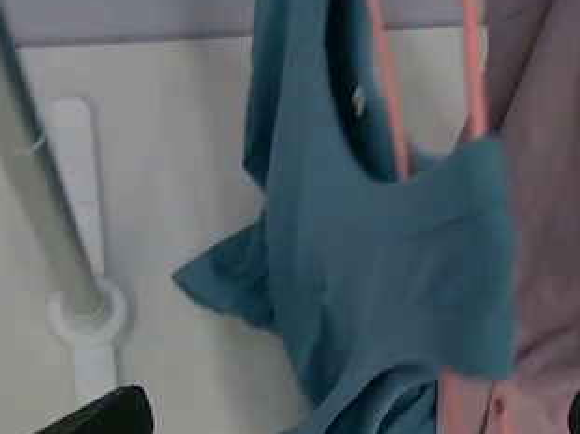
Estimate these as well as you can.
**what depth is the spot at pixel (211, 79) at**
26.4 inches

**What's farther from the viewpoint: the spot at pixel (455, 259) or the spot at pixel (151, 328)?**
the spot at pixel (151, 328)

**How far away does the spot at pixel (30, 343) sit from the point where this was shot?**
21.7 inches

**Estimate, in the real 3D scene, the distance from the spot at pixel (467, 338) to the spot at pixel (579, 338).**
12.5 inches

**Quick one: depth of the spot at pixel (579, 338)?**
18.9 inches

**Can you tell if the spot at pixel (213, 66) is more than 49 inches away from the camera?**
no

